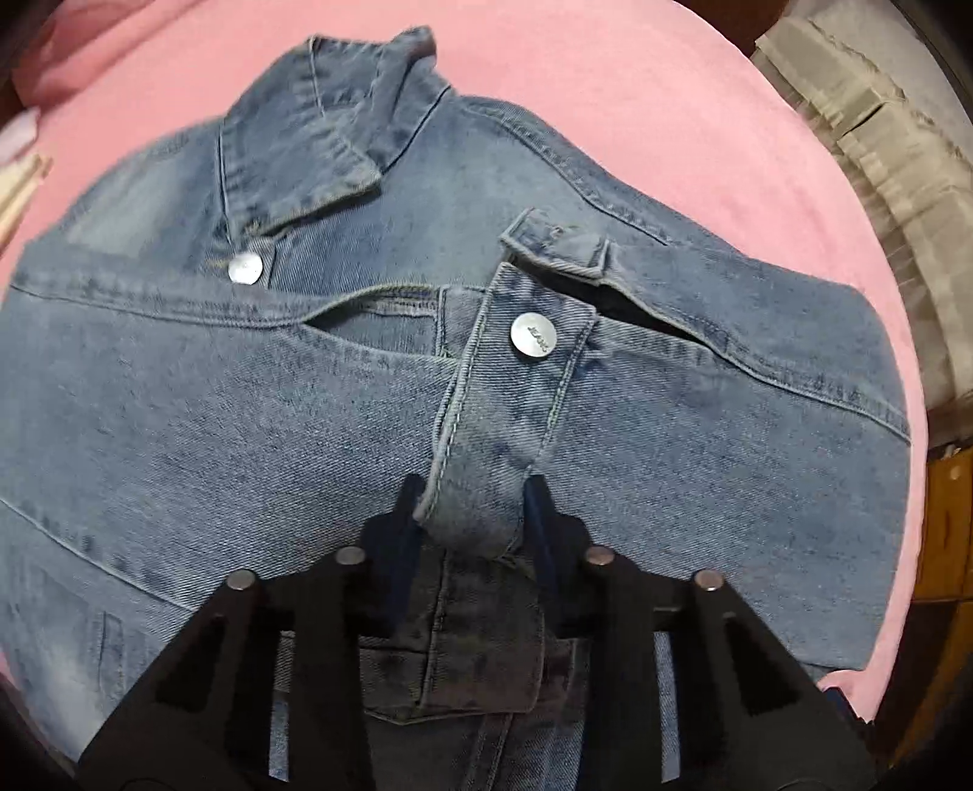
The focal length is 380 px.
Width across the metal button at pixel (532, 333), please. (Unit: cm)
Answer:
2.0 centimetres
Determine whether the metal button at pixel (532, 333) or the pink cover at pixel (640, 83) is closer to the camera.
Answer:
the metal button
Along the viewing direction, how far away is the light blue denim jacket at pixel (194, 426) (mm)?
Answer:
133 millimetres
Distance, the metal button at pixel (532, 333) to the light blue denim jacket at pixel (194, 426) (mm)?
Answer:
159 millimetres
